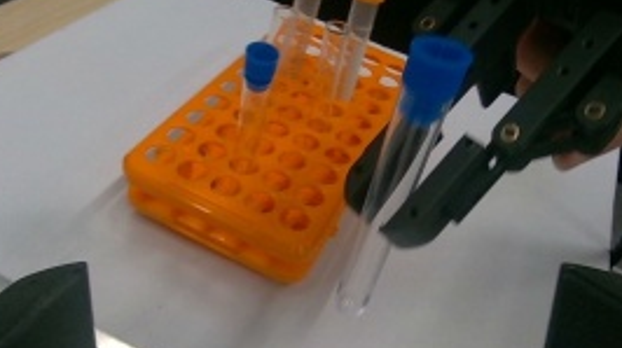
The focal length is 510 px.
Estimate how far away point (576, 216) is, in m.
0.405
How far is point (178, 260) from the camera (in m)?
0.315
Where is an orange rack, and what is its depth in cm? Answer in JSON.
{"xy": [258, 204], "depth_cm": 29.6}
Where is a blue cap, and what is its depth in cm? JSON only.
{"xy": [440, 57], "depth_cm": 13.4}
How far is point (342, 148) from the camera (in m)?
0.335
